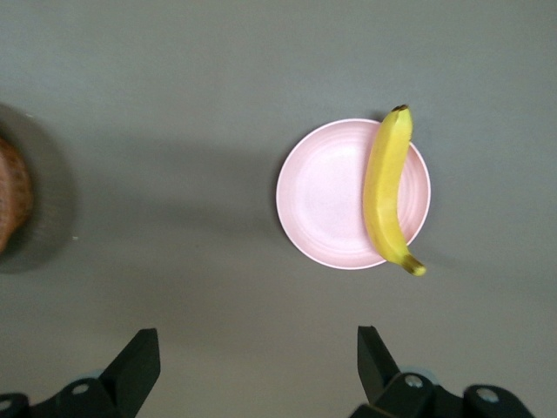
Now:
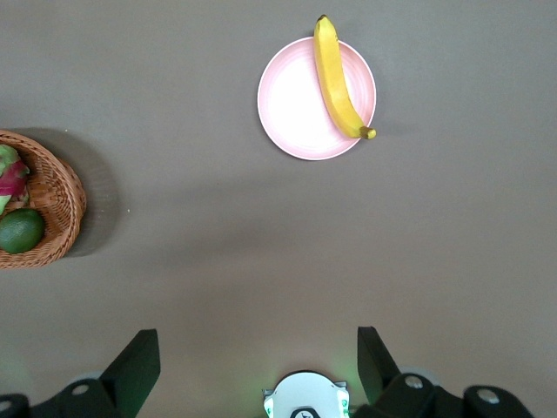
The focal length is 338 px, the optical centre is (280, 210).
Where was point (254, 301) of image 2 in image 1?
[192, 393]
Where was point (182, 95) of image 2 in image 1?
[191, 127]
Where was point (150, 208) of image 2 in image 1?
[104, 244]
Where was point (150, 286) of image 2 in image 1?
[70, 334]
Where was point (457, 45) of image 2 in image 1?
[538, 191]
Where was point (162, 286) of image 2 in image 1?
[85, 339]
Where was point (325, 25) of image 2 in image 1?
[403, 119]
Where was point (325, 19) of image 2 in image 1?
[407, 112]
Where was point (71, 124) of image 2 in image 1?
[40, 111]
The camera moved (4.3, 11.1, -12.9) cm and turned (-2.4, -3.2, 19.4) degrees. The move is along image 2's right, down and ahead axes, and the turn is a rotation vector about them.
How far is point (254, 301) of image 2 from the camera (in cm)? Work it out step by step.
Match in image 1: (192, 393)
Lens distortion: small
Corrected for the turn = (192, 393) rotated by (2.4, 3.2, -19.4) degrees = (274, 389)
Shift in y = 389 - 301 = 88 px
Pixels from centre = 389 - 210 = 179 px
Depth = (focal length × move down - pixels from centre × move ahead) / shift = (338 × 11.1 - 179 × (-12.9)) / 88 = (3751.8 - (-2309.1)) / 88 = 6060.9 / 88 = 68.9 cm
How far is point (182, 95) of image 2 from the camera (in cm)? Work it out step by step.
Match in image 1: (191, 127)
Lens distortion: small
Corrected for the turn = (191, 127) rotated by (2.4, 3.2, -19.4) degrees = (185, 145)
Shift in y = 145 - 95 = 50 px
Pixels from centre = 145 - 210 = -65 px
Depth = (focal length × move down - pixels from centre × move ahead) / shift = (338 × 11.1 - (-65) × (-12.9)) / 50 = (3751.8 - 838.5) / 50 = 2913.3 / 50 = 58.3 cm
